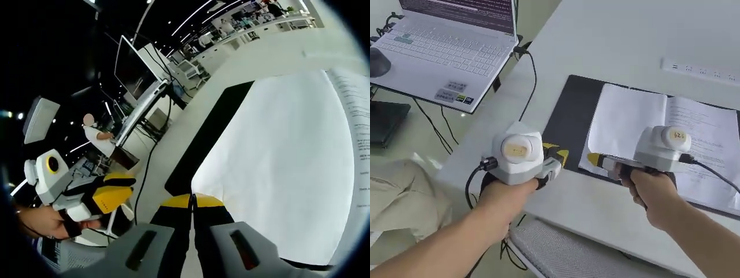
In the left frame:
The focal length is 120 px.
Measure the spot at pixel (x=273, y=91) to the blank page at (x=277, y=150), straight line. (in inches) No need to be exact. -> 5 in
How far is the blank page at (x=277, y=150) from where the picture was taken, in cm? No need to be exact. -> 12 cm
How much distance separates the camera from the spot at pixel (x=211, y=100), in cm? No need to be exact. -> 36 cm
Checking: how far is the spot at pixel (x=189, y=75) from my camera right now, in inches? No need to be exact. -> 113 in
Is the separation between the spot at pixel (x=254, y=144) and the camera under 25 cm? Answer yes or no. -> yes
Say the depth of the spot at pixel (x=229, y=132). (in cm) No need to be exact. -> 21 cm
